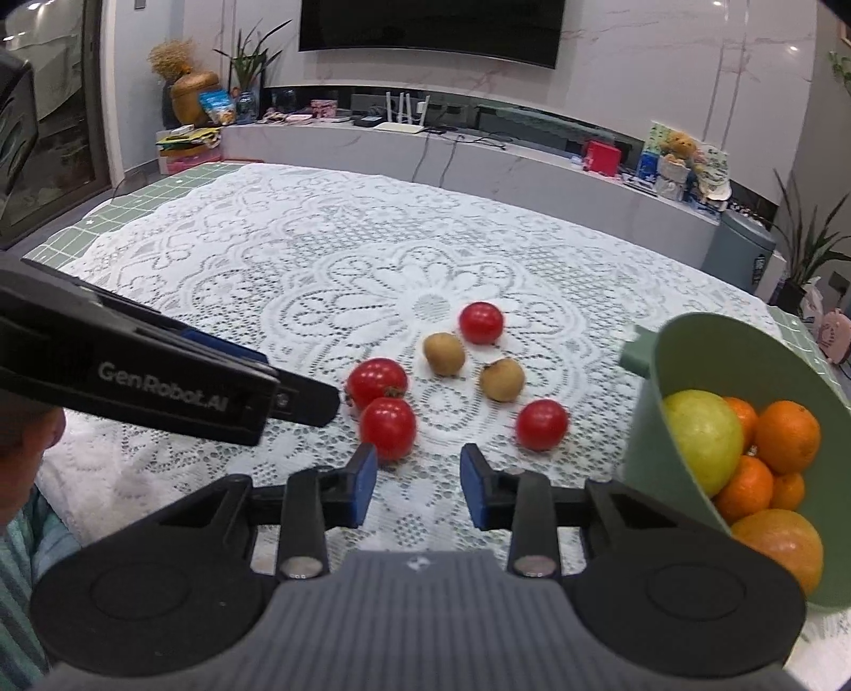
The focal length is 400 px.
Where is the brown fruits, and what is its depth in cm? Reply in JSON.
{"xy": [501, 379], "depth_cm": 23.2}
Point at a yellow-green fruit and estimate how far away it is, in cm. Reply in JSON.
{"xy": [701, 441], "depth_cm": 15.8}
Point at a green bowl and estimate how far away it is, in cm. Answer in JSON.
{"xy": [647, 452], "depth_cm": 14.5}
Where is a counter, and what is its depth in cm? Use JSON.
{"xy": [479, 160], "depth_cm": 143.0}
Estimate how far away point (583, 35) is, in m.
1.128
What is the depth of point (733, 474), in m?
0.157
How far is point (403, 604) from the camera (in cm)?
4.5
